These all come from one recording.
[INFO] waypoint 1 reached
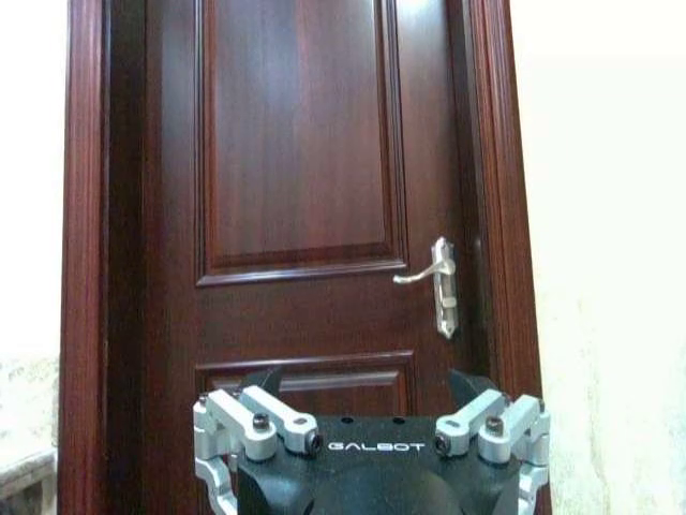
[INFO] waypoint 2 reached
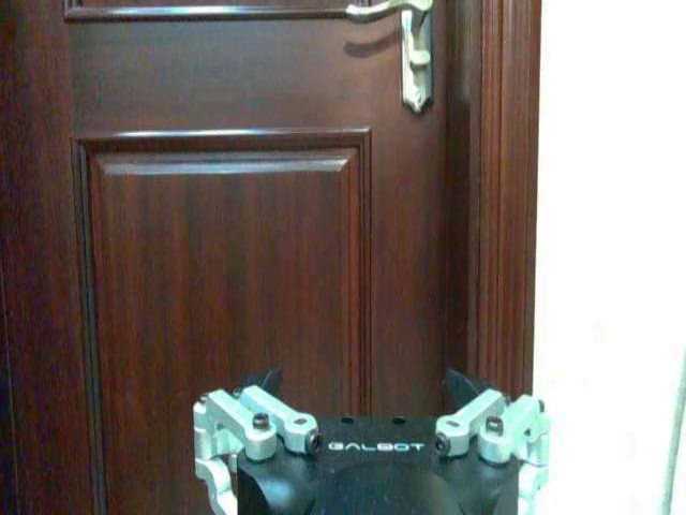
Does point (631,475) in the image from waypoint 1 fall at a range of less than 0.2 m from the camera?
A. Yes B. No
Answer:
B.
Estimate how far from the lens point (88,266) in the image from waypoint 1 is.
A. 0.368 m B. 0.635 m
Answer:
B.
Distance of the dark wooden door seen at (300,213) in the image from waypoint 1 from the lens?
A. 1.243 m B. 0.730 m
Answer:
B.
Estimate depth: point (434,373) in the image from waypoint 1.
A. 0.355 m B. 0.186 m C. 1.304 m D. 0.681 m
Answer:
D.
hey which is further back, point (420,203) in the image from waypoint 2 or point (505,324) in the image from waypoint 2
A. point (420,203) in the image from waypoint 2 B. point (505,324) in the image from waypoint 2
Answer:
A.
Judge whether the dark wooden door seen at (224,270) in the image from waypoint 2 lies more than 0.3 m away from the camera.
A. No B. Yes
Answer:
B.
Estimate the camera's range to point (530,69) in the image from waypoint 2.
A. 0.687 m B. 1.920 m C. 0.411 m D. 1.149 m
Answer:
C.
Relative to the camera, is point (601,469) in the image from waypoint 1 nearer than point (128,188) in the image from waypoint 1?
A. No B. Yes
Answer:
B.
